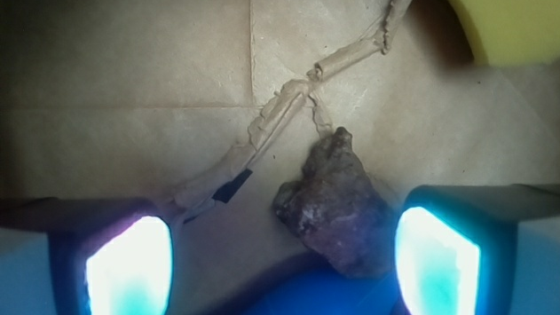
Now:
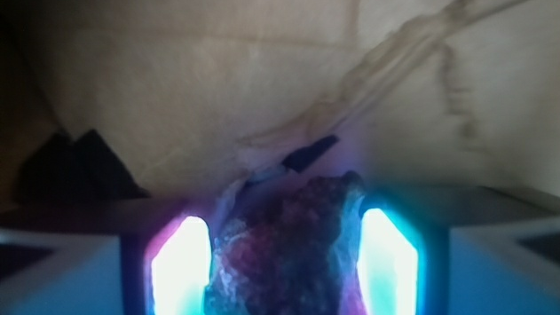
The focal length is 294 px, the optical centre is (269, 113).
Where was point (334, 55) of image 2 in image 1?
[239, 112]
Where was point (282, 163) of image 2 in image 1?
[212, 198]
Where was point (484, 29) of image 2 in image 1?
[333, 84]
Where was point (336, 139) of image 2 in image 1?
[250, 172]
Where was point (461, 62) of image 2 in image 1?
[323, 106]
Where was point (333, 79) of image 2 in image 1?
[241, 129]
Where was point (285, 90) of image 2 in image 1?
[206, 142]
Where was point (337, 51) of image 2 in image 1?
[241, 109]
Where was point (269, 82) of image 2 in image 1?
[193, 137]
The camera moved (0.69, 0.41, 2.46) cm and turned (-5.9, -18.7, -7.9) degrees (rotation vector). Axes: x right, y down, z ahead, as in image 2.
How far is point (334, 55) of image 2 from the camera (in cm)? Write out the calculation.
Same point in image 1: (239, 112)
Lens distortion: small
Without the rotation = (239, 112) rotated by (5.9, 18.7, 7.9) degrees = (339, 84)
Parallax in y = 84 − 55 = 29 px
Pixels from centre = 84 − 113 = -29 px
Depth = (focal length × move down − pixels from centre × move ahead) ÷ parallax = (294 × 0.41 − (-29) × 2.46) ÷ 29 = (120.54 − (-71.34)) ÷ 29 = 191.88 ÷ 29 = 6.6 cm
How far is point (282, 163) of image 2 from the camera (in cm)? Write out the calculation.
Same point in image 1: (212, 198)
Lens distortion: small
Without the rotation = (212, 198) rotated by (5.9, 18.7, 7.9) degrees = (300, 163)
Parallax in x = 300 − 282 = 18 px
Pixels from centre = 300 − 269 = 31 px
Depth = (focal length × move right − pixels from centre × move ahead) ÷ parallax = (294 × 0.69 − 31 × 2.46) ÷ 18 = (202.86 − 76.26) ÷ 18 = 126.6 ÷ 18 = 7.0 cm
